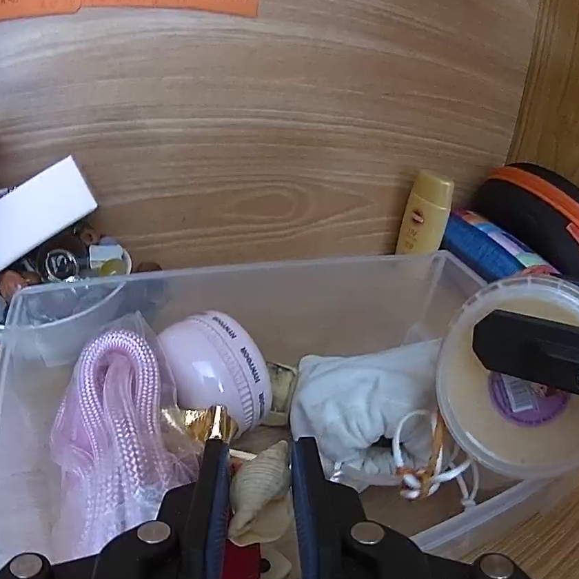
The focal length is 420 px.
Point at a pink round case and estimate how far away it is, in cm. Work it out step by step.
Position in the image: (219, 369)
Edge pixels: (199, 314), (234, 420)
Apparent span = √((234 − 199)² + (420 − 314)²) = 112 px
True span ≈ 5.0 cm
Distance from the camera = focal length × true span ÷ apparent span = 420 × 5.0 ÷ 112 = 18.8 cm
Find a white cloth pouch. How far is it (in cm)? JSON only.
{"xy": [353, 389], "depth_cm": 17.8}
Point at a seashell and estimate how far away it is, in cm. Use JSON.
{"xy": [264, 486], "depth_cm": 12.0}
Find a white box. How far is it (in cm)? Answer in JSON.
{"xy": [29, 220], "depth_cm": 19.2}
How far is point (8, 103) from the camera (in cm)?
20.1
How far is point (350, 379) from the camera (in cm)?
18.3
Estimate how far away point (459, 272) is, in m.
0.243
